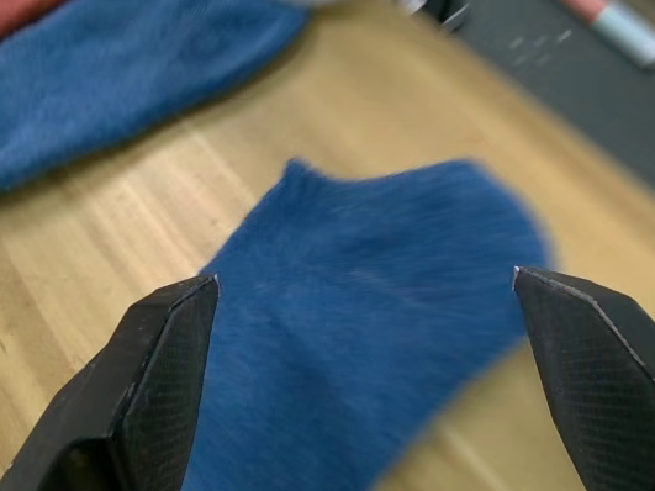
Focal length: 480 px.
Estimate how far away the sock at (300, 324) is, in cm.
16.4
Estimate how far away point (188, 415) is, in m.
0.083
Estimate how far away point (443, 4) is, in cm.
89.8
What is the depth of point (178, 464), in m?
0.077
